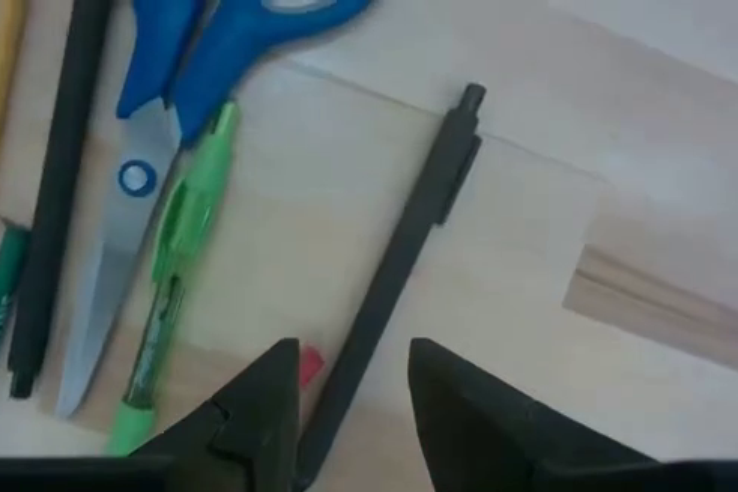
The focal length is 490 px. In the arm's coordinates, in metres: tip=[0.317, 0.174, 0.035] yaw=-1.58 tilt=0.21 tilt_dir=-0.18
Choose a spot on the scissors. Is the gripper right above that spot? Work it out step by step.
Scissors: pixel (181, 91)
Where the gripper would land: (335, 307)
Gap right in the image ~ -0.046 m
Gap up in the image ~ 0.067 m
Image right, in the arm's axes = (cos(yaw), sin(yaw)) = (cos(-1.58), sin(-1.58)) = (-0.009, -1.000)
Image up, in the arm's axes = (-sin(yaw), cos(yaw)) = (1.000, -0.009)
Move = gap right * image right + gap up * image up = -0.046 * (-0.009, -1.000) + 0.067 * (1.000, -0.009) = (0.067, 0.045) m
Target = tip + move = (0.317, 0.174) + (0.067, 0.045) = (0.384, 0.219) m
Distance to move = sqrt(0.067**2 + 0.045**2) = 0.081 m
Lined up (within 0.02 m)? 0.081 >= 0.02, so no
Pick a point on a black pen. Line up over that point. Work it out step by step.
Black pen: pixel (391, 279)
Where the gripper would land: (335, 307)
Gap right in the image ~ 0.018 m
Gap up in the image ~ 0.010 m
Image right, in the arm's axes = (cos(yaw), sin(yaw)) = (cos(-1.58), sin(-1.58)) = (-0.009, -1.000)
Image up, in the arm's axes = (-sin(yaw), cos(yaw)) = (1.000, -0.009)
Move = gap right * image right + gap up * image up = 0.018 * (-0.009, -1.000) + 0.010 * (1.000, -0.009) = (0.010, -0.018) m
Target = tip + move = (0.317, 0.174) + (0.010, -0.018) = (0.327, 0.156) m
Distance to move = sqrt(0.010**2 + (-0.018)**2) = 0.021 m
Lined up to begin with (within 0.02 m)? 0.021 >= 0.02, so no
